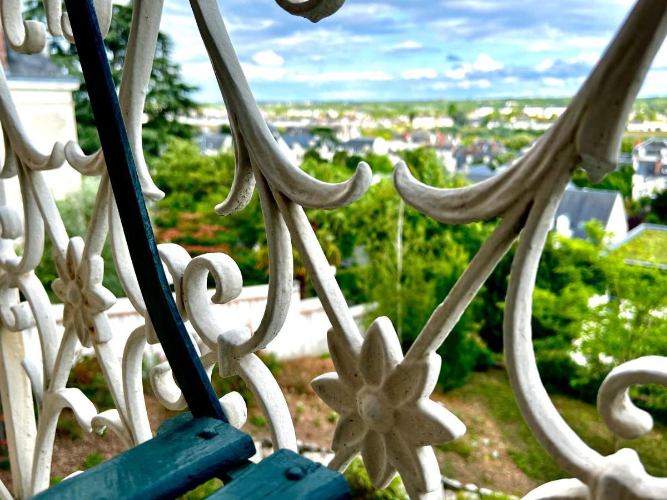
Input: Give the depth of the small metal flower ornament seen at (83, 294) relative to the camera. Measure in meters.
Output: 0.712m.
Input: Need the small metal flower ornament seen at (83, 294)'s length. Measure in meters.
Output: Looks like 0.085m.
